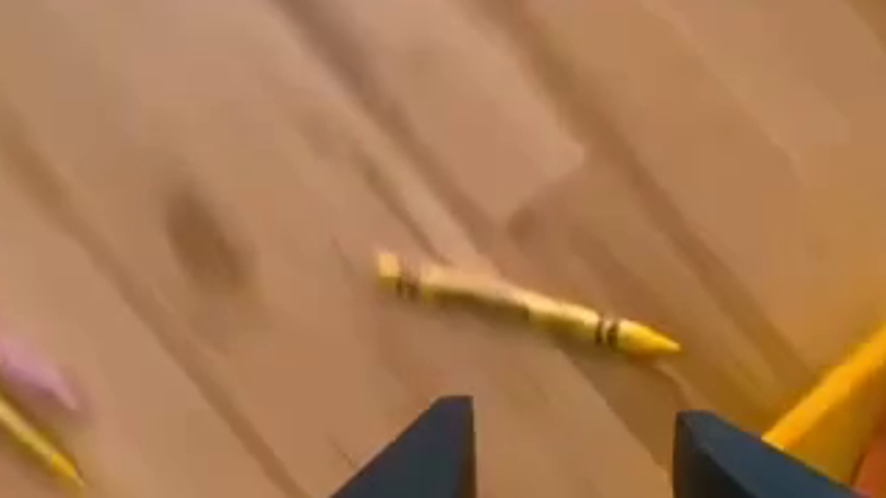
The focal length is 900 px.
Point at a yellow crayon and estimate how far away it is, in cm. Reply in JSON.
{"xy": [425, 283], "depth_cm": 27.4}
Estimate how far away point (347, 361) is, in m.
0.276
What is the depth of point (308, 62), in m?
0.280
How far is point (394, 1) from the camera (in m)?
0.278
